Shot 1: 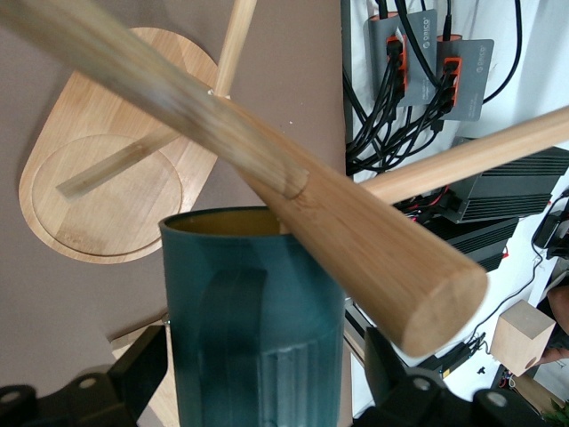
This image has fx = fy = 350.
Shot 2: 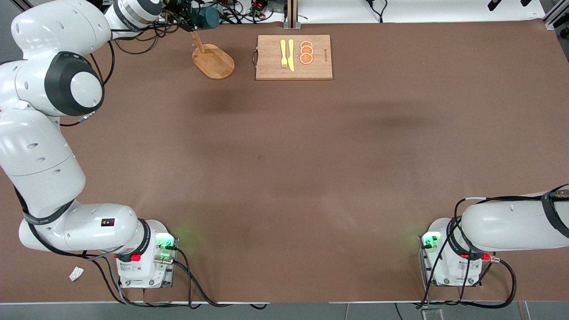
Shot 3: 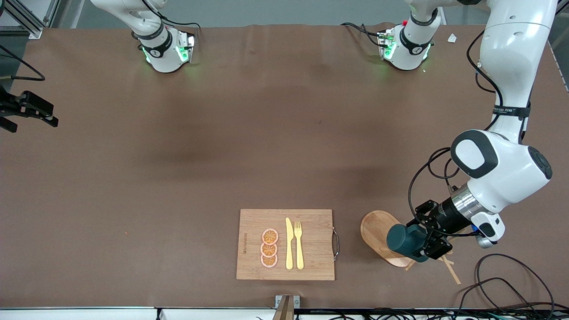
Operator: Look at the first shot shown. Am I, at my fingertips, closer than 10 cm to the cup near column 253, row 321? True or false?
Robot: true
